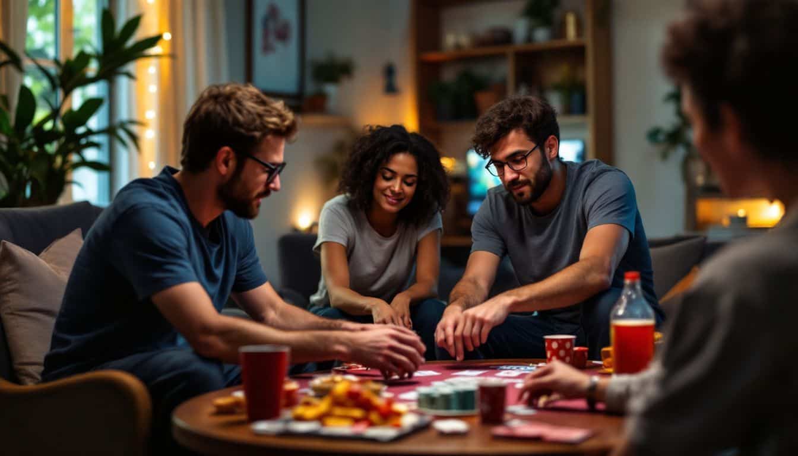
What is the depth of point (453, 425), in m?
1.440
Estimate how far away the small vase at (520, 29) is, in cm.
713.3
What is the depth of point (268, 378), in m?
1.523
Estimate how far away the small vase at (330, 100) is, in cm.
767.2
